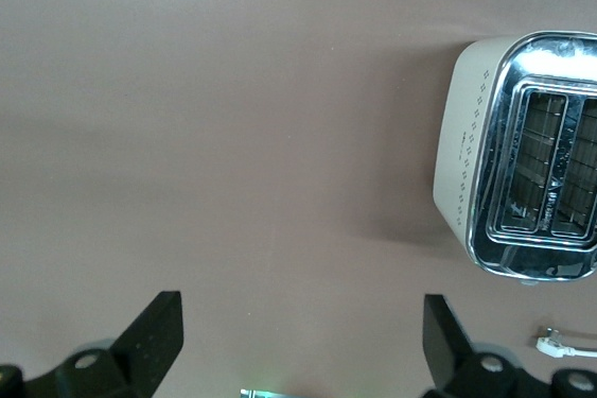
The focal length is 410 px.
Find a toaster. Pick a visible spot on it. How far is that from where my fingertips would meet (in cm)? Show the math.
Where the fingertips would meet: at (306, 303), depth ≈ 16.4 cm
Toaster: at (548, 108), depth ≈ 41.3 cm
Ahead = object depth - fingertip depth = 41.3 - 16.4 = 24.9 cm
Right of the fingertips ≈ 22.9 cm
Down from the fingertips ≈ -10.5 cm
Total distance = √(ahead² + right² + down²) = √(24.9² + 22.9² + (-10.5)²) = 35.4 cm
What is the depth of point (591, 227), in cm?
41.6
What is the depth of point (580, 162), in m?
0.43
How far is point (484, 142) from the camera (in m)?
0.39
